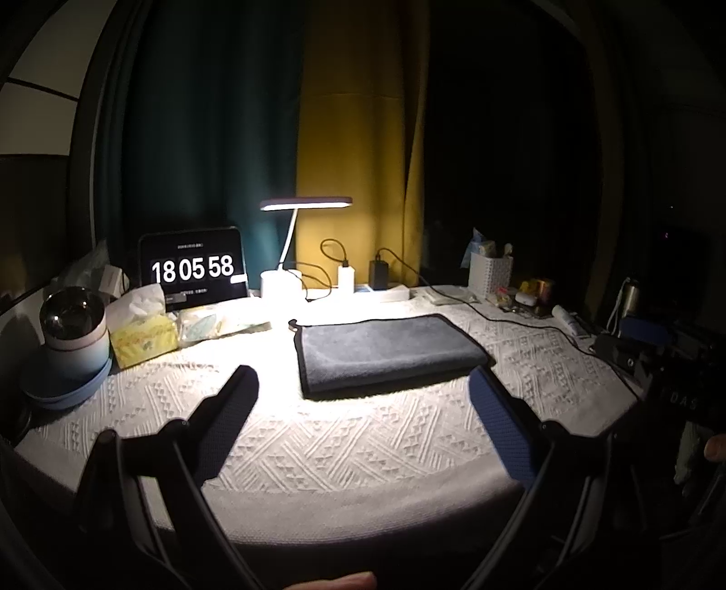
Question: how far past the desk lamp at <306, 204> is the point at <371, 287>, depth-wise
Answer in cm. Answer in a sentence.
Answer: From the camera, the point at <371, 287> is more distant than the desk lamp at <306, 204> by 24.9 cm.

Question: How far from the point at <546, 395> is the desk lamp at <306, 204>? Answer in cm. Answer in a sentence.
Answer: As the crow flies, the desk lamp at <306, 204> to the point at <546, 395> is 47.7 cm.

Question: Estimate the true distance between the grey towel at <386, 351> and the white patterned tablecloth at <344, 449>. Answer in cm. Answer in a sentence.
Answer: Taking depth into account, the grey towel at <386, 351> and the white patterned tablecloth at <344, 449> are 19.8 cm apart.

Question: Work out how far the grey towel at <386, 351> is from the camera's viewpoint. Answer in cm. Answer in a sentence.
Answer: The grey towel at <386, 351> lies at roughly 43.4 cm from the camera.

